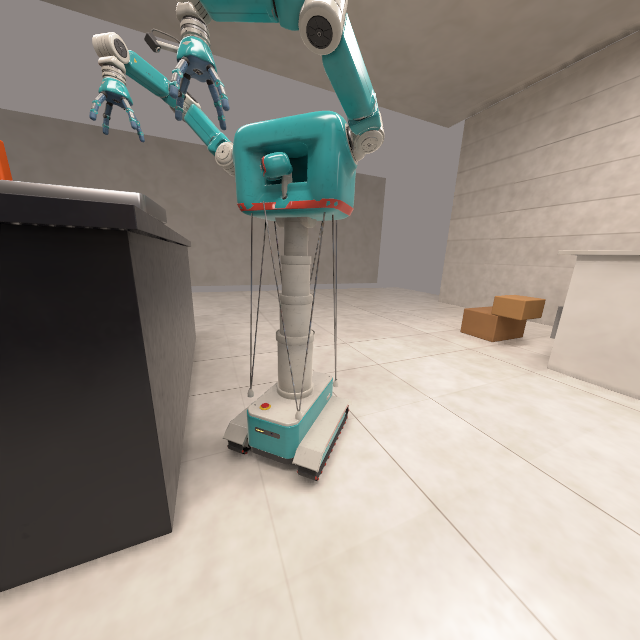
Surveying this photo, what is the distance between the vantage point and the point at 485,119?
163.17 inches

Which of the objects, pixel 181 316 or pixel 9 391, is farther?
pixel 181 316

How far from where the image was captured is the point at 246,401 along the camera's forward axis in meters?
1.514

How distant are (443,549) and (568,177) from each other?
14.869 ft

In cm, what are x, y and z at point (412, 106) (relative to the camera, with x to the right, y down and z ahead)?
(152.4, -351.7, 417.6)

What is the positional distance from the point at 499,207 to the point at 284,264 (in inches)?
179.06

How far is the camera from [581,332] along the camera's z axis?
1.902m

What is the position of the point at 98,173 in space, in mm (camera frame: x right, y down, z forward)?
(-4610, -3049, 5275)

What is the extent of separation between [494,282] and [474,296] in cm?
41.1

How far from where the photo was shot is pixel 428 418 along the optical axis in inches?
55.36

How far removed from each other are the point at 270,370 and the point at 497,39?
437.7cm

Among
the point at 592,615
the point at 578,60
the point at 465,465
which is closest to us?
the point at 592,615

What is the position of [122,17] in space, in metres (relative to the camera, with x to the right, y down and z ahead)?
(-2.130, -3.263, 2.734)

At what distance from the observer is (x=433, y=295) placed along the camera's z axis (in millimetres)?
6141

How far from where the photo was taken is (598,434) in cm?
131.7

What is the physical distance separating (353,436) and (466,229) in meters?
4.707

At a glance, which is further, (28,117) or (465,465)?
(28,117)

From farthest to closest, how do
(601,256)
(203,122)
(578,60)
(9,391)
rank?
1. (578,60)
2. (601,256)
3. (203,122)
4. (9,391)

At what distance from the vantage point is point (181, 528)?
0.810 m

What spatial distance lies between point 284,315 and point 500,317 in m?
2.632

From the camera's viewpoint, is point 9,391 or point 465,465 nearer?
point 9,391

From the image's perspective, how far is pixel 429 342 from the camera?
2.683 metres

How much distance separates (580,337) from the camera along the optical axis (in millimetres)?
1909
